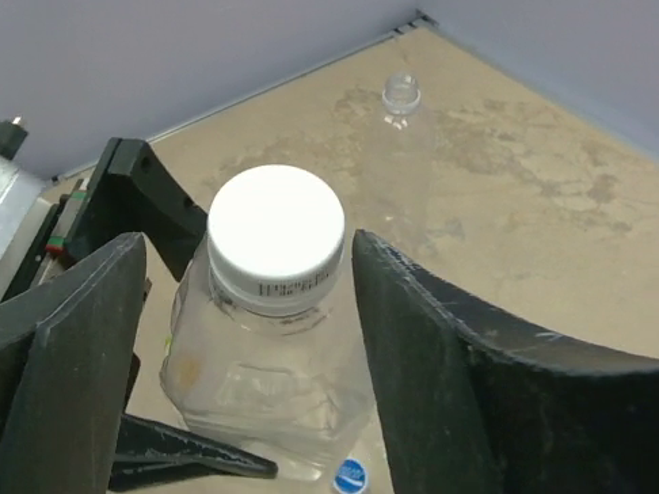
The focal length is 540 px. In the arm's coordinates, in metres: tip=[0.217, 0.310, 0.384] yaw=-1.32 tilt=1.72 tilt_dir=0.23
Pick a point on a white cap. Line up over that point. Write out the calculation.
White cap: pixel (275, 219)
Where the gripper would land: (247, 243)
Offset right in the picture ≈ 0.009 m
Offset up in the picture ≈ 0.003 m
Picture right, in the arm's axes = (cos(yaw), sin(yaw)) = (cos(-1.32), sin(-1.32)) = (0.248, -0.969)
Picture up, in the arm's axes = (-sin(yaw), cos(yaw)) = (0.969, 0.248)
Move = offset right · picture right + offset up · picture up = 0.009 · (0.248, -0.969) + 0.003 · (0.969, 0.248) = (0.005, -0.008) m
Goal = tip + move = (0.217, 0.310) + (0.005, -0.008) = (0.222, 0.302) m
Length of the move = √(0.005² + (-0.008)²) = 0.009 m
Lined up before moving (within 0.02 m)? 0.009 < 0.02, so yes
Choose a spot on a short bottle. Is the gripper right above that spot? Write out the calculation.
Short bottle: pixel (263, 375)
Where the gripper would land: (247, 243)
Offset right in the picture ≈ -0.002 m
Offset up in the picture ≈ -0.011 m
Picture right, in the arm's axes = (cos(yaw), sin(yaw)) = (cos(-1.32), sin(-1.32)) = (0.248, -0.969)
Picture up, in the arm's axes = (-sin(yaw), cos(yaw)) = (0.969, 0.248)
Move = offset right · picture right + offset up · picture up = -0.002 · (0.248, -0.969) + (-0.011) · (0.969, 0.248) = (-0.011, -0.001) m
Goal = tip + move = (0.217, 0.310) + (-0.011, -0.001) = (0.206, 0.309) m
Length of the move = √((-0.011)² + (-0.001)²) = 0.011 m
Lined up (within 0.02 m)? 0.011 < 0.02, so yes
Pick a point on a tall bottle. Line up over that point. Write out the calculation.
Tall bottle: pixel (399, 143)
Where the gripper would land: (247, 243)
Offset right in the picture ≈ 0.101 m
Offset up in the picture ≈ 0.273 m
Picture right, in the arm's axes = (cos(yaw), sin(yaw)) = (cos(-1.32), sin(-1.32)) = (0.248, -0.969)
Picture up, in the arm's axes = (-sin(yaw), cos(yaw)) = (0.969, 0.248)
Move = offset right · picture right + offset up · picture up = 0.101 · (0.248, -0.969) + 0.273 · (0.969, 0.248) = (0.290, -0.030) m
Goal = tip + move = (0.217, 0.310) + (0.290, -0.030) = (0.507, 0.280) m
Length of the move = √(0.290² + (-0.030)²) = 0.292 m
Lined up before moving (within 0.02 m)? 0.292 ≥ 0.02, so no
